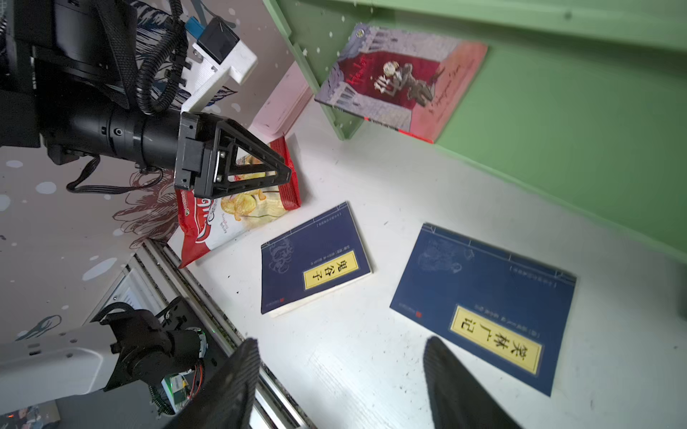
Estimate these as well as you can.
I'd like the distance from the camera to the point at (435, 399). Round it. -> 8cm from the camera.
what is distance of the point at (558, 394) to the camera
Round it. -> Somewhere near 27cm.
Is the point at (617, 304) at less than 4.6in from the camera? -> No.
